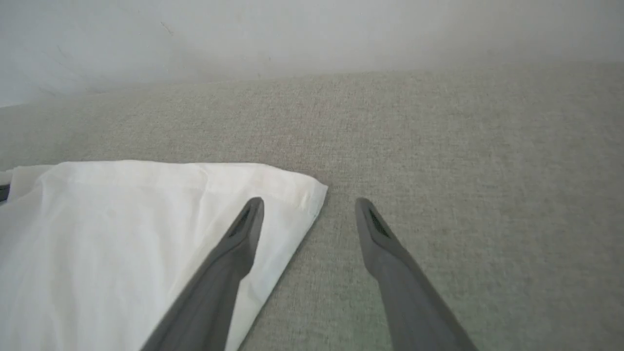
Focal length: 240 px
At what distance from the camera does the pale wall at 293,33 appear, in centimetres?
About 29.1 centimetres.
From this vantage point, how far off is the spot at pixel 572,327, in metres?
About 0.105 metres.
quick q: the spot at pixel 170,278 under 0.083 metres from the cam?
Nope.
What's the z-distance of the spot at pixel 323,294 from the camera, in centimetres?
About 13.1 centimetres.
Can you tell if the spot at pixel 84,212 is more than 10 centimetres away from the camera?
Yep.
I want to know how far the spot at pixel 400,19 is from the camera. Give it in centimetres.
About 26.0 centimetres.
